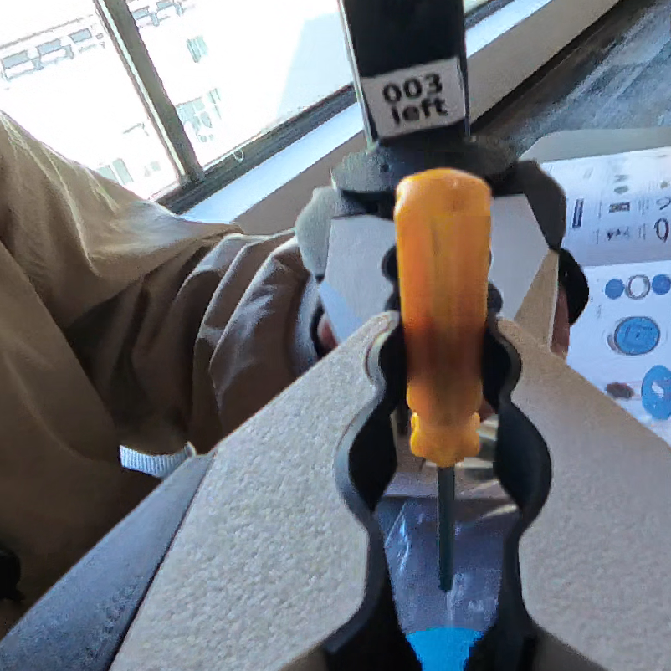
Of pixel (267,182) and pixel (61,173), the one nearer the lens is pixel (61,173).
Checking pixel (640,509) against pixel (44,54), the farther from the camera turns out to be pixel (44,54).
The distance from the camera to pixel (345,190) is 10 inches.
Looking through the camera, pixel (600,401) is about 4 inches away.
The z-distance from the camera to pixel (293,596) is 3 inches.
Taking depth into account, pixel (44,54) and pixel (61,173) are 69 inches apart.
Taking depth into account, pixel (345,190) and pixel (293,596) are 8 inches apart.
